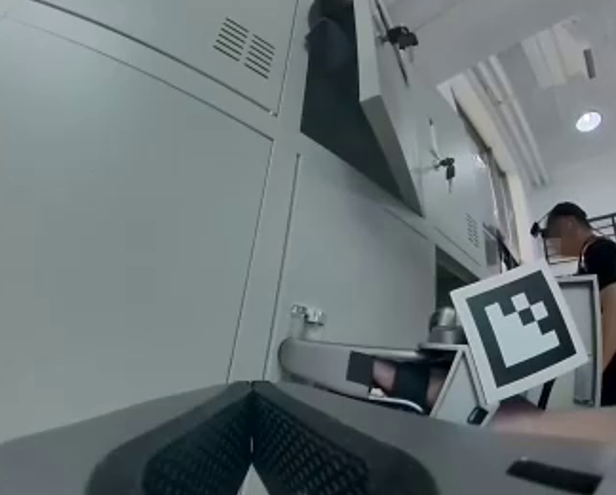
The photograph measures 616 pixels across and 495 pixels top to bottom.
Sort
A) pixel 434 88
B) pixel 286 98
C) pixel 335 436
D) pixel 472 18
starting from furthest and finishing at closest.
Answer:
pixel 472 18
pixel 434 88
pixel 286 98
pixel 335 436

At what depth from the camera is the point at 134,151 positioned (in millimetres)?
175

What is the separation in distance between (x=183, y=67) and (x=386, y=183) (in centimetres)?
29.4

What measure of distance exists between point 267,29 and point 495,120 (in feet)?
19.106

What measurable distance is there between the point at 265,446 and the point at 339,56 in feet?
1.362

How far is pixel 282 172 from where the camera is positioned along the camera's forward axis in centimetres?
26.8

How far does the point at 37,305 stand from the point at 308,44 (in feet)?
1.368

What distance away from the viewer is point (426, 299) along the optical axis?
16.59 inches

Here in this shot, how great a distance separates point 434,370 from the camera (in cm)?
15.4

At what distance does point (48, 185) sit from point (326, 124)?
0.957 feet

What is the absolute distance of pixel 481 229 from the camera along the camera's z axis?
0.693 metres

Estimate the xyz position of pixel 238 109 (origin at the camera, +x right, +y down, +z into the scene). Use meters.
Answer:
(-0.061, -0.130, 0.246)

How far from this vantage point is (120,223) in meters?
0.162

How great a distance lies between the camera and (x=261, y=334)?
0.224 m

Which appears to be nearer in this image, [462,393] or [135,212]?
[462,393]

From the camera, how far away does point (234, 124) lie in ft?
0.786

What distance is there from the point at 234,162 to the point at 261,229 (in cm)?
6.2

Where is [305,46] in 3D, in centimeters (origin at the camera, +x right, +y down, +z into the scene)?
(0.6, -26.7, 33.9)

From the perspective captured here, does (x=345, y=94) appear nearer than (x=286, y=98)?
No

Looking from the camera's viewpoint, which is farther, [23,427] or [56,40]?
[56,40]

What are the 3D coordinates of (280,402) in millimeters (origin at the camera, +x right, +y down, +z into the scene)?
(-8, 55, 96)

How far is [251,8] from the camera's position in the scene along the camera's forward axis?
288 millimetres

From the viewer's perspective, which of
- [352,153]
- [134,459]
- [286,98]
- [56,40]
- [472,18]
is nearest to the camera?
[134,459]
